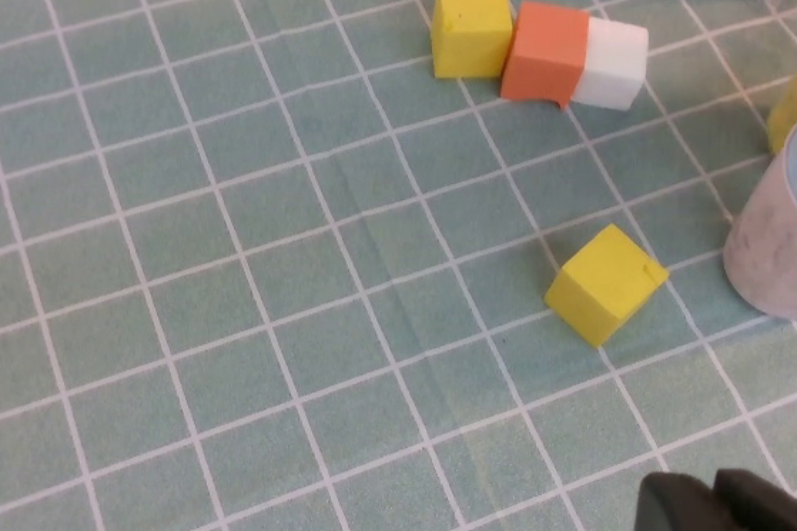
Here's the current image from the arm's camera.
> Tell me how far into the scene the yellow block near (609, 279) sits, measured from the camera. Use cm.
38.6 cm
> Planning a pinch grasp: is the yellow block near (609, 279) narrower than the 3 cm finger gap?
no
